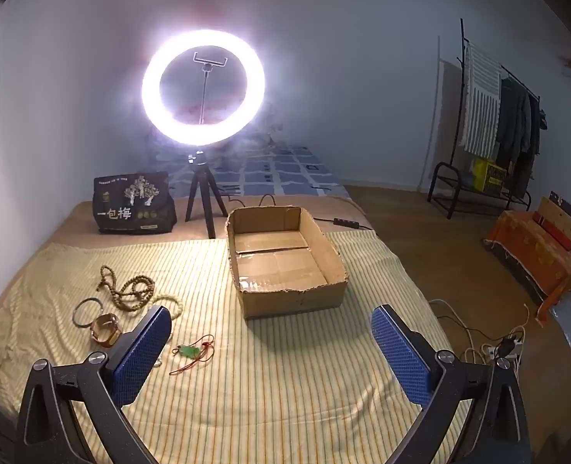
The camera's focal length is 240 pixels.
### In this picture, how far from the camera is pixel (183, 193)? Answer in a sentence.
Pixel (183, 193) has a depth from the camera of 30.6 inches.

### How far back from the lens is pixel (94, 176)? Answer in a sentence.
The distance from the camera to pixel (94, 176) is 27.9 inches.

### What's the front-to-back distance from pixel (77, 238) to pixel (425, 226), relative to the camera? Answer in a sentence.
The additional distance from the camera to pixel (425, 226), beyond pixel (77, 238), is 36.7 inches.

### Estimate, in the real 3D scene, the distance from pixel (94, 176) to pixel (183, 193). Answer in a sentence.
distance from pixel (94, 176) to pixel (183, 193) is roughly 16.4 inches

